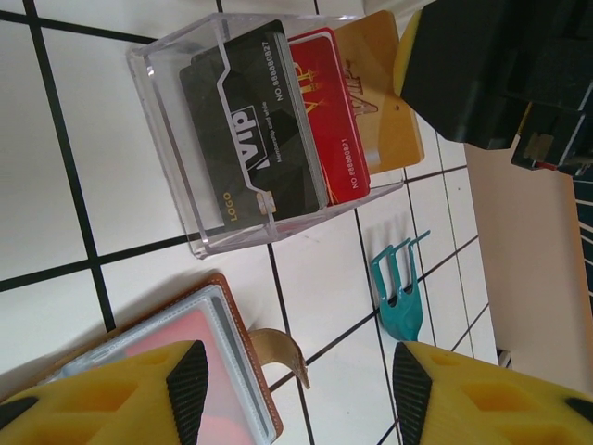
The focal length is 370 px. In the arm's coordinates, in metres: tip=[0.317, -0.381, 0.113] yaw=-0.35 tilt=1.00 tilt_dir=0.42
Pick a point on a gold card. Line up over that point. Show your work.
Gold card: at (380, 103)
Going straight down, the gripper lands at: (136, 329)
Error right in the picture ≈ 0.102 m
Error up in the picture ≈ 0.120 m
Picture right, in the arm's axes = (cos(yaw), sin(yaw)) = (cos(-0.35), sin(-0.35)) = (0.939, -0.343)
Picture up, in the arm's axes = (-sin(yaw), cos(yaw)) = (0.343, 0.939)
Move = error right · picture right + error up · picture up = 0.102 · (0.939, -0.343) + 0.120 · (0.343, 0.939) = (0.137, 0.078) m
Target = tip + move = (0.317, -0.381) + (0.137, 0.078) = (0.454, -0.303) m
Length of the move = √(0.137² + 0.078²) = 0.158 m
Lined up already (within 0.02 m)? 0.158 ≥ 0.02, so no
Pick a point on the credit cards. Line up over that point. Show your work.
Credit cards: at (251, 139)
Going straight down, the gripper lands at: (136, 329)
Error right in the picture ≈ 0.038 m
Error up in the picture ≈ 0.088 m
Picture right, in the arm's axes = (cos(yaw), sin(yaw)) = (cos(-0.35), sin(-0.35)) = (0.939, -0.343)
Picture up, in the arm's axes = (-sin(yaw), cos(yaw)) = (0.343, 0.939)
Move = error right · picture right + error up · picture up = 0.038 · (0.939, -0.343) + 0.088 · (0.343, 0.939) = (0.066, 0.070) m
Target = tip + move = (0.317, -0.381) + (0.066, 0.070) = (0.383, -0.311) m
Length of the move = √(0.066² + 0.070²) = 0.096 m
Lined up already (within 0.02 m)? 0.096 ≥ 0.02, so no
